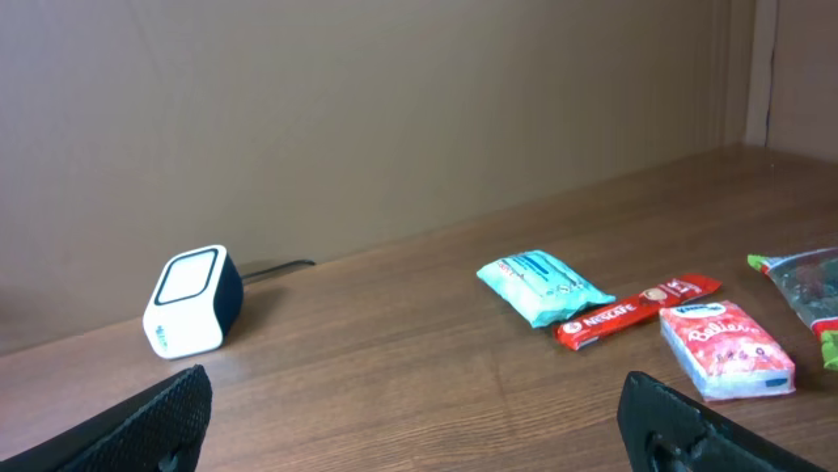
(1) Work out how far left or right the red stick packet is from the claw. Reply in plain English.
Solution: Approximately 6.9 inches right.
(2) After going 20 inches forward, am I still short of the red stick packet?
Solution: Nope.
